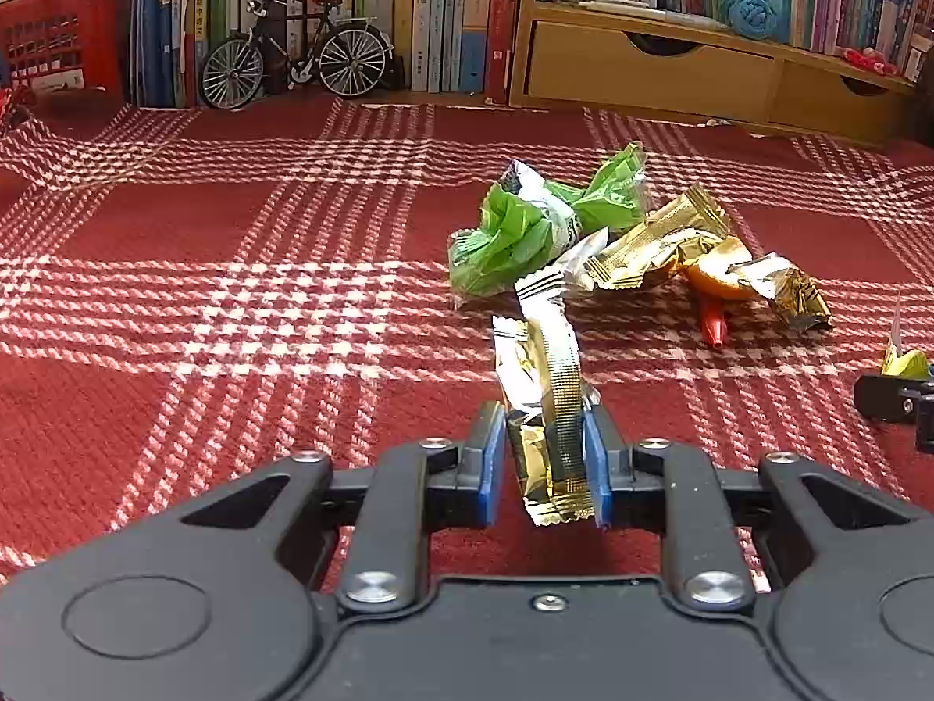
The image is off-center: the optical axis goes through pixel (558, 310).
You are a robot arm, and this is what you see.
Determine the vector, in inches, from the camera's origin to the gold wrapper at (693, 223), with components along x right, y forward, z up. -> (2.7, 10.7, 1.0)
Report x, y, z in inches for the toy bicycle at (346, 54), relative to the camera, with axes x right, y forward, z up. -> (-7.1, 18.6, 7.8)
